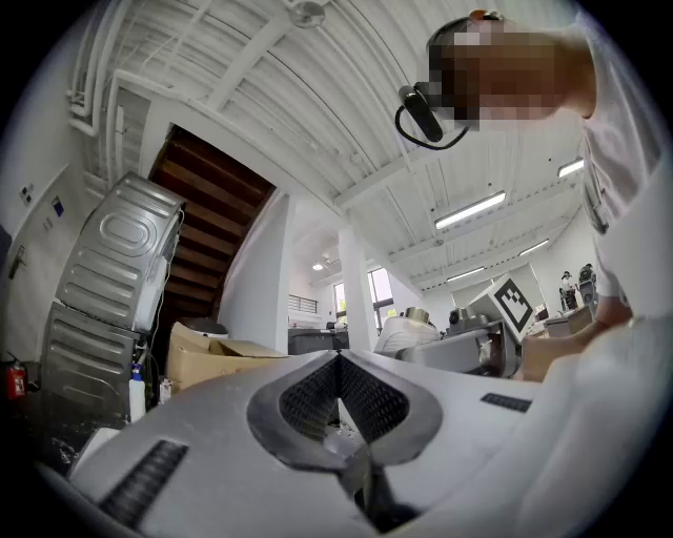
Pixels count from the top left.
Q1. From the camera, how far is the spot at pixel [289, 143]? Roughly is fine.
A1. Estimated at 140 cm.

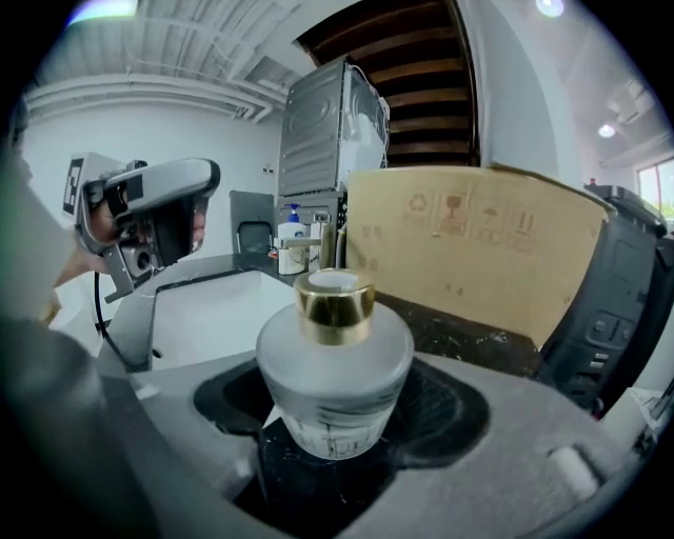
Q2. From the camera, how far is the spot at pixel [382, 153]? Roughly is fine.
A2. Estimated at 86 cm.

